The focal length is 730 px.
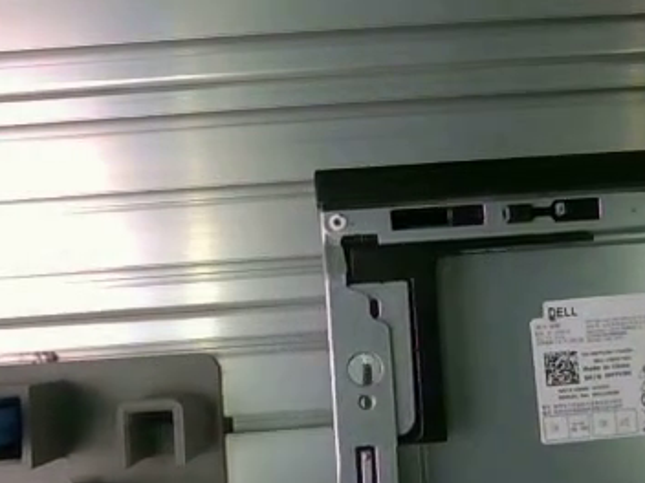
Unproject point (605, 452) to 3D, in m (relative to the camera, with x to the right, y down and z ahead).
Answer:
(0.084, 0.063, 0.208)

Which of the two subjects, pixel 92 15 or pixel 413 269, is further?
pixel 92 15

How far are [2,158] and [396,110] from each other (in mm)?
208

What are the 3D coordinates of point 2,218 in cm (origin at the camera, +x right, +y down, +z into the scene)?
(-16.6, -1.1, 38.7)

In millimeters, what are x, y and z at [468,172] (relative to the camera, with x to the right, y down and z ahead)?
(42, -20, 209)

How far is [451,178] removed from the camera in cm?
20.9

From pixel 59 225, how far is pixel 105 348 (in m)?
0.068

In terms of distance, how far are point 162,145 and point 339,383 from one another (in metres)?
0.227

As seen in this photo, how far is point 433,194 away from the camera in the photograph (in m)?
0.209

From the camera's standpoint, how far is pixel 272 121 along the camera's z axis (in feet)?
1.272

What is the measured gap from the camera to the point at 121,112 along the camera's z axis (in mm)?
391

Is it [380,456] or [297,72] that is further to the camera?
[297,72]

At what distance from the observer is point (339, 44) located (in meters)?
0.391

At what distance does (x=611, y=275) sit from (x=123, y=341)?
254 millimetres

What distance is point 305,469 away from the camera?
1.199 feet

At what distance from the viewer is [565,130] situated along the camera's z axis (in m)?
0.381

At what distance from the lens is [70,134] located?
0.391 meters

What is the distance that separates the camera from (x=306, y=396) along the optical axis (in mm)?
370

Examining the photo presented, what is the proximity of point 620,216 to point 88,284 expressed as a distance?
0.273 meters

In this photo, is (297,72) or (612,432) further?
(297,72)

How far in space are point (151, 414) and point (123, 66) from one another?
183 mm
